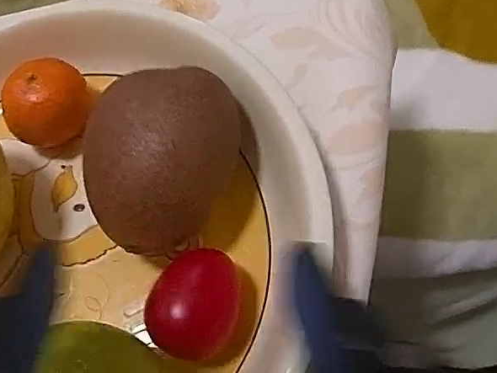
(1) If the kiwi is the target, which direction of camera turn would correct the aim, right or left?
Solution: left
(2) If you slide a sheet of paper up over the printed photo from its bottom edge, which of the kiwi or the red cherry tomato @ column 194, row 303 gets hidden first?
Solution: the red cherry tomato
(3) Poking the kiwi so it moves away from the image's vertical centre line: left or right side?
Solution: right
